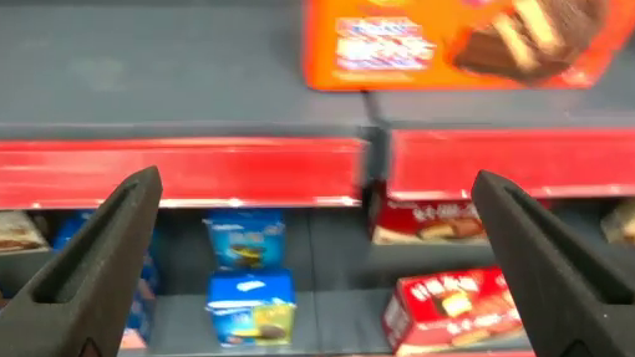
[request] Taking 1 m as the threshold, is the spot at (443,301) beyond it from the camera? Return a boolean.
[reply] false
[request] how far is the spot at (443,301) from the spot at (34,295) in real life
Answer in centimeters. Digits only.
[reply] 49
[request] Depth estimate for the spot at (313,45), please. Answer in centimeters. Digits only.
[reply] 23
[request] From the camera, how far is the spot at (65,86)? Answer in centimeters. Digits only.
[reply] 24
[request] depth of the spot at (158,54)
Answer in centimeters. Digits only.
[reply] 27
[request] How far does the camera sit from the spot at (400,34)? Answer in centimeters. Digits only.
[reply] 23
